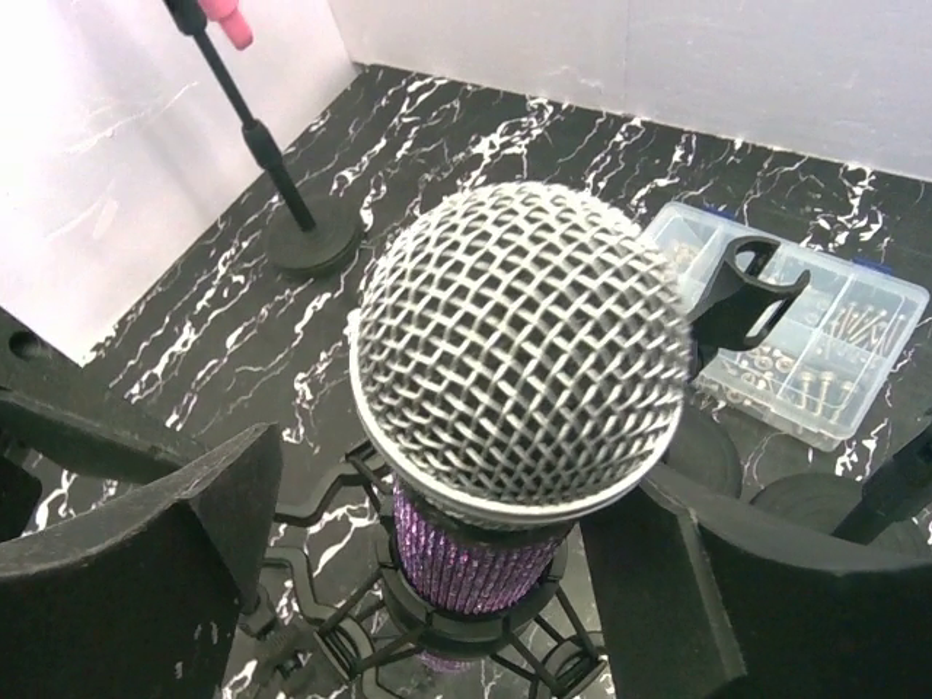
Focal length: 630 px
the plain purple microphone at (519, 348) less than 3 centimetres from the end effector fingertips
Write 1 for yes and 0 for no.
0

